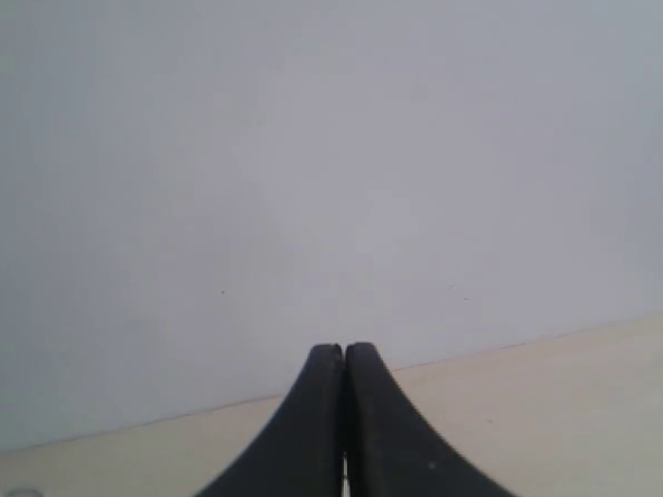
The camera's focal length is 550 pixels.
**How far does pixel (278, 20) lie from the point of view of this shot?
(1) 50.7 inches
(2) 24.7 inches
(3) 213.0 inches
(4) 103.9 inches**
(2)

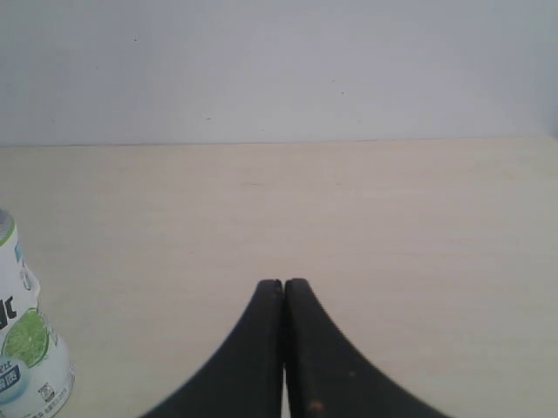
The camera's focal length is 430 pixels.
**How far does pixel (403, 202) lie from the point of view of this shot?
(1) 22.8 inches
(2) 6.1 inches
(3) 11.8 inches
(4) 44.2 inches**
(1)

